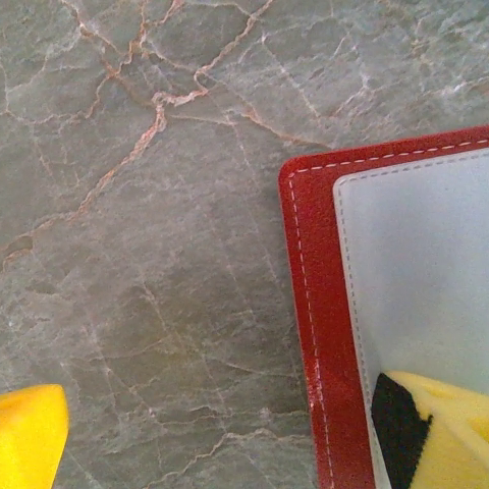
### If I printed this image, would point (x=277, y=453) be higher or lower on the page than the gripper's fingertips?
lower

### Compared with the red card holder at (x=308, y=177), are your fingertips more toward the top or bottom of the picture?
bottom

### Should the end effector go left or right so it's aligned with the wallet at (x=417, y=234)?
right

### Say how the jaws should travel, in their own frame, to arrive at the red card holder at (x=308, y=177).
right by 21 mm, up by 45 mm, forward by 24 mm

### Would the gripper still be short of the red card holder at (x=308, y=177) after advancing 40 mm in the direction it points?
no

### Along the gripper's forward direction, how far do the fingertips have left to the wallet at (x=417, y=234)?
approx. 16 mm

